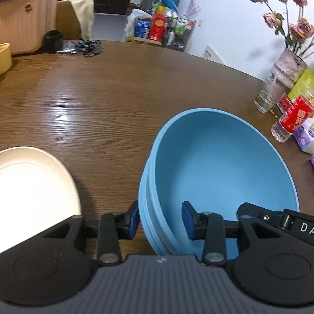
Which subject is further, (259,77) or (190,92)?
(259,77)

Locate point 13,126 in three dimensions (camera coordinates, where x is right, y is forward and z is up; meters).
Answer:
(-0.288, 0.274, 0.062)

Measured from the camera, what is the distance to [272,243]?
0.06 meters

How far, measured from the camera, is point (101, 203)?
24.8cm

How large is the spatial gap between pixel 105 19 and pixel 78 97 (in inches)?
162.29

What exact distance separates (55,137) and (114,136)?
0.11 meters

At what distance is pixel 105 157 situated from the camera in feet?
0.96

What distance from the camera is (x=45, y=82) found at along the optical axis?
0.36 meters

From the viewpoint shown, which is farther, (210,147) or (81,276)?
(210,147)

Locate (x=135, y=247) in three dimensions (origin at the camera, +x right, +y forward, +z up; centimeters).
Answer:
(-3.0, 22.4, -12.3)

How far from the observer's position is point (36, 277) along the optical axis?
4.0cm

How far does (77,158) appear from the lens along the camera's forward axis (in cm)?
27.7

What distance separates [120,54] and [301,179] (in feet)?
2.26

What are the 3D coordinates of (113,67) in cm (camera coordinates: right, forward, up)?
(-12.5, 45.8, 25.4)

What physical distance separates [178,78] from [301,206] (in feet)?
1.66

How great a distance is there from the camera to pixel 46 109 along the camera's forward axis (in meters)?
0.32

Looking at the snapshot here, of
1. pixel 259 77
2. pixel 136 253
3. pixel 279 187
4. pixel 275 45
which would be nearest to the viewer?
pixel 279 187

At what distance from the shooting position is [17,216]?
7.54 inches

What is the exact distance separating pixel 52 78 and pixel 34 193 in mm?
316

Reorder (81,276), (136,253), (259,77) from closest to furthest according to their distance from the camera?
1. (81,276)
2. (136,253)
3. (259,77)

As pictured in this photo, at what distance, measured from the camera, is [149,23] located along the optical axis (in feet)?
5.43

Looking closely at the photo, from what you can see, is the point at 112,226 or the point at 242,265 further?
the point at 112,226

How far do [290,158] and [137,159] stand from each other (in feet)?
1.52
